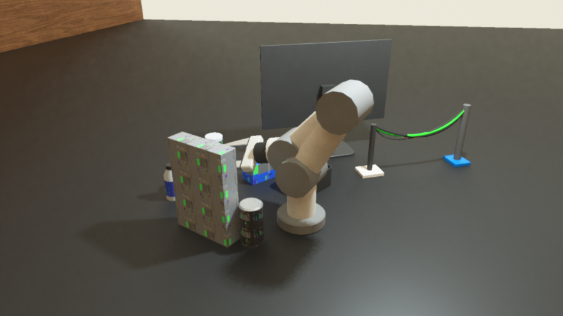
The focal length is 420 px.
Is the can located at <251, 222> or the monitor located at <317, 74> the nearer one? can
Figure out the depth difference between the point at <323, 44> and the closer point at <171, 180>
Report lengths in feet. 0.7
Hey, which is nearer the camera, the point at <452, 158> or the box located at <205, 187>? box located at <205, 187>
